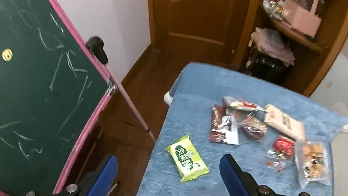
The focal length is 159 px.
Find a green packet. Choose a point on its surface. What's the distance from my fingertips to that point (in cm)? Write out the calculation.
Where the fingertips would meet: pixel (166, 156), depth: about 13.1 cm
Green packet: pixel (187, 161), depth: about 23.9 cm
Ahead = object depth - fingertip depth = 23.9 - 13.1 = 10.8 cm
Right of the fingertips: about 3.2 cm
Down from the fingertips: about 3.8 cm
Total distance = sqrt(ahead^2 + right^2 + down^2) = sqrt(10.8^2 + 3.2^2 + 3.8^2) = 11.9 cm
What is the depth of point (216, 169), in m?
0.243
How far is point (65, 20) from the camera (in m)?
0.330
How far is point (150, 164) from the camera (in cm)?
25.2
